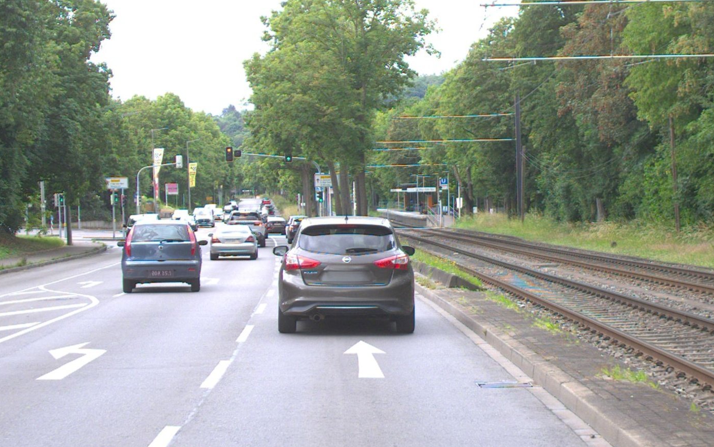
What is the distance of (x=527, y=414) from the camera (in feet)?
44.7

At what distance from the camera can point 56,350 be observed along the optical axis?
19994 millimetres

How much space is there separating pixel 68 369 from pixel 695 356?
24.3 ft

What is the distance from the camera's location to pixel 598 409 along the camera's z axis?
12.9 metres

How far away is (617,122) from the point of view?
72.6 m

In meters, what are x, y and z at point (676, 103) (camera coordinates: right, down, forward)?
(11.22, -4.17, 61.75)

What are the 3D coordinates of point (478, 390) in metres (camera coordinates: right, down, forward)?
(1.08, 1.46, 15.56)

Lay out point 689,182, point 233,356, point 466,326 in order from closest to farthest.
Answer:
point 233,356 < point 466,326 < point 689,182

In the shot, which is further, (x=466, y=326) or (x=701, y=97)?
(x=701, y=97)

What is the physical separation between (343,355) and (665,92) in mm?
43364

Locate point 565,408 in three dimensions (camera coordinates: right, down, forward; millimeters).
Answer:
(1666, 1472, 14071)

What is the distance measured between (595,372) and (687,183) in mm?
51349

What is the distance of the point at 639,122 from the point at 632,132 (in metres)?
0.58

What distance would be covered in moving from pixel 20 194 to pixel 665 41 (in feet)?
109

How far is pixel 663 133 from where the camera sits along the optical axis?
71.6 m

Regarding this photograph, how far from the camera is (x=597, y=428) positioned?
42.1 feet

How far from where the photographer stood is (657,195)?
7399cm

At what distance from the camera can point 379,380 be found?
1639 cm

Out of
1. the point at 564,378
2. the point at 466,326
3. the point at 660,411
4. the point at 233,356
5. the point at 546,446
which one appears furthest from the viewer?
the point at 466,326

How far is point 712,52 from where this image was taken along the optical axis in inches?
2257

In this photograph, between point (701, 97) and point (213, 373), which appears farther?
point (701, 97)

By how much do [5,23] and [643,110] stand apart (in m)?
26.3
